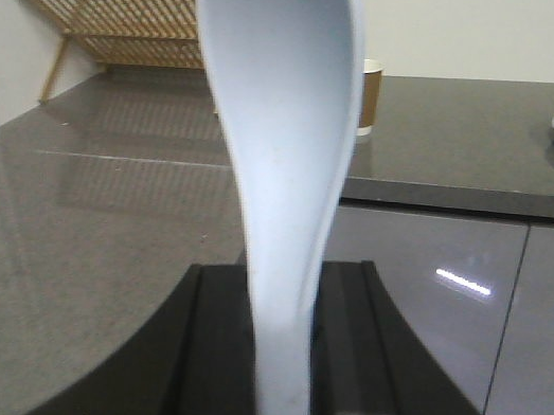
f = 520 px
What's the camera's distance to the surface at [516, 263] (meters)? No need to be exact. 0.89 meters.
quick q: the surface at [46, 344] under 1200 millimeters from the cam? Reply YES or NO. YES.
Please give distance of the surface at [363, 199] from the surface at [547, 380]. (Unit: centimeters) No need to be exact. 50 centimeters.
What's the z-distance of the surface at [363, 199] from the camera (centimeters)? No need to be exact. 88 centimeters.
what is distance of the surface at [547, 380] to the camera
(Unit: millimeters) 1000 millimeters.
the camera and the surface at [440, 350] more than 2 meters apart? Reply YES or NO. NO.
